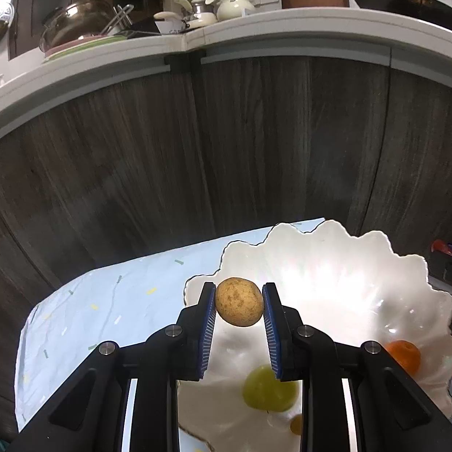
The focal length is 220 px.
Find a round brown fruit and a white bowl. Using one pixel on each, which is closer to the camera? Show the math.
Round brown fruit: at (239, 301), depth: about 10.3 cm
White bowl: at (420, 272), depth: about 18.7 cm
Depths: 10.3 < 18.7
Answer: round brown fruit
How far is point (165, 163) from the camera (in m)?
0.442
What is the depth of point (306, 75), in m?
0.259
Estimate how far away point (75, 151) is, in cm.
27.9
